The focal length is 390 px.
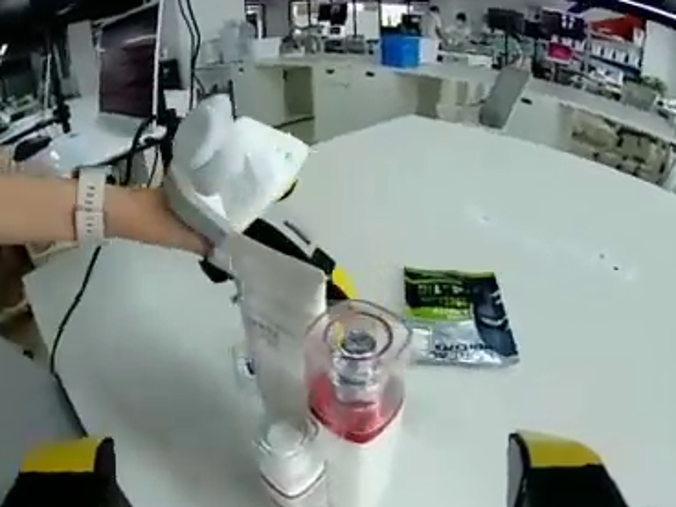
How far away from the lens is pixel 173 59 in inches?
142.53

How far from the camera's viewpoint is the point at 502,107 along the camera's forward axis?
1.828 meters

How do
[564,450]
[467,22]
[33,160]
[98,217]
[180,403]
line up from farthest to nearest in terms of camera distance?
[467,22] > [33,160] > [180,403] > [98,217] > [564,450]

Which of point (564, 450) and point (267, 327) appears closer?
point (564, 450)

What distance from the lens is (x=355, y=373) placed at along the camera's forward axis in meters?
0.149

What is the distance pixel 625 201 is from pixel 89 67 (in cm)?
551.4

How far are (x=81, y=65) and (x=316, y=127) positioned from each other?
138.09 inches

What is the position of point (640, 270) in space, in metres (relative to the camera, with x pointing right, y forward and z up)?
(0.457, 0.452, -0.021)

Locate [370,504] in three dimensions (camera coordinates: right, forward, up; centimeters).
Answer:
(2.4, 21.5, -16.4)

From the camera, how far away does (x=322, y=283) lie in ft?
0.500

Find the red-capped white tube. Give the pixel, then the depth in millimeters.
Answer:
[355, 408], 156 millimeters

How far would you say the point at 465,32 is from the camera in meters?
4.425

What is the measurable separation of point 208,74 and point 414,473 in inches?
166.60

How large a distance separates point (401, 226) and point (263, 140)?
1.222ft

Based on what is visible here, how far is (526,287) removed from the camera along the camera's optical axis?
17.03 inches

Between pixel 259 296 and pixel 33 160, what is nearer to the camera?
pixel 259 296

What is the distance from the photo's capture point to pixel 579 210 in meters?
0.614

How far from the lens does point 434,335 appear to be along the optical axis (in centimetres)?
37.3
